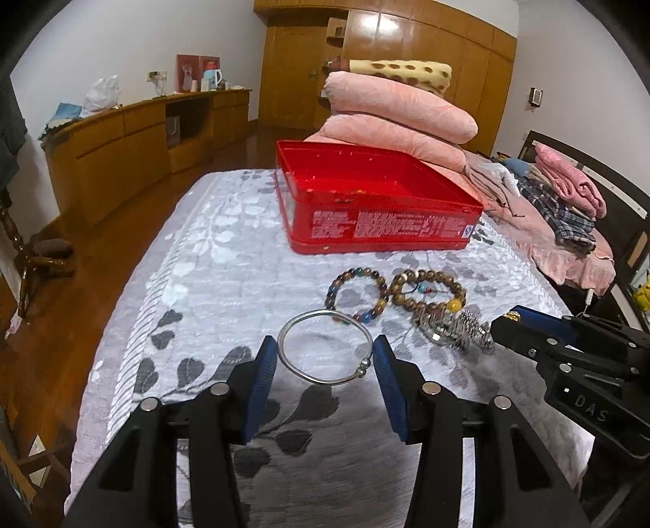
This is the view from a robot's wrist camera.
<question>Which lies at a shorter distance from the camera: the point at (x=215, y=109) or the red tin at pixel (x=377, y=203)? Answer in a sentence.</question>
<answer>That's the red tin at pixel (x=377, y=203).</answer>
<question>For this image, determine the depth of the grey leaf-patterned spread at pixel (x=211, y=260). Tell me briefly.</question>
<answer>Estimated at 22.3 centimeters.</answer>
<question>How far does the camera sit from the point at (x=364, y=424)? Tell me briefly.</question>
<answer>Somewhere near 13.3 centimeters.</answer>
